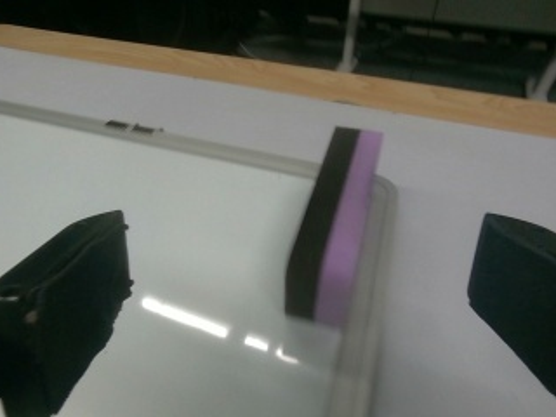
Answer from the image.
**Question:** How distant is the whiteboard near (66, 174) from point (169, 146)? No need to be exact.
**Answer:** 77 mm.

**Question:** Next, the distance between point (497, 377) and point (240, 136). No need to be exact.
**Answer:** 236 mm.

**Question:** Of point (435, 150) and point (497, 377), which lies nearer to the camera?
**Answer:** Point (497, 377).

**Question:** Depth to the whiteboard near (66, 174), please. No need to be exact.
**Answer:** 268 mm.

